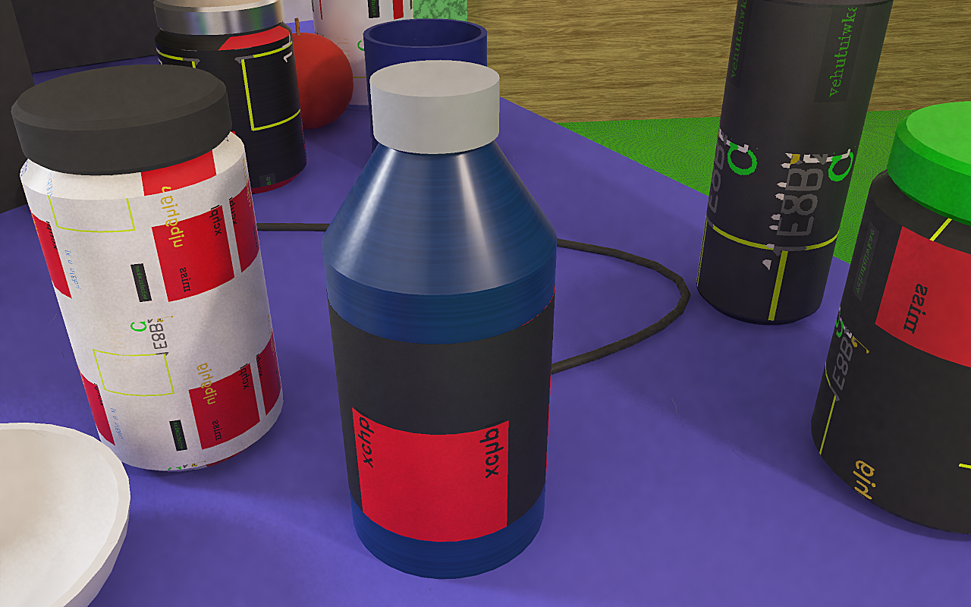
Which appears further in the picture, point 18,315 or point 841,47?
point 18,315

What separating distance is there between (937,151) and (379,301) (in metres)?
0.146

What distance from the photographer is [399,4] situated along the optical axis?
1.862ft

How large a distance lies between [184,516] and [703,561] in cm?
15.7

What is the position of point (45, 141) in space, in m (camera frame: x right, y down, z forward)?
(-0.114, -0.042, 0.217)

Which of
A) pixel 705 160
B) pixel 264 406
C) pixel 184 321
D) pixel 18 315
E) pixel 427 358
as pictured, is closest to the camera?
pixel 427 358

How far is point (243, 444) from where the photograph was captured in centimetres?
27.6

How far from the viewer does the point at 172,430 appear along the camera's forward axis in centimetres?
26.0

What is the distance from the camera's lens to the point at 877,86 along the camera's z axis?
126.29 inches

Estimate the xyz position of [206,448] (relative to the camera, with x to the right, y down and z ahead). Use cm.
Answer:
(-8.9, 4.6, 26.8)

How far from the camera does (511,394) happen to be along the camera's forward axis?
0.212 m

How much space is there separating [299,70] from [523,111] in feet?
0.525

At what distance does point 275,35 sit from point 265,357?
0.760ft

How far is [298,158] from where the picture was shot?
0.478 meters

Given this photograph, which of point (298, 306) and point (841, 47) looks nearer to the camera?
point (841, 47)

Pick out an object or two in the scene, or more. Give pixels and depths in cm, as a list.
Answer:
- jar (248, 74): 43.3 cm

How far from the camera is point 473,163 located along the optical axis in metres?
0.194

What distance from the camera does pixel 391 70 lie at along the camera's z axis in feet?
0.655
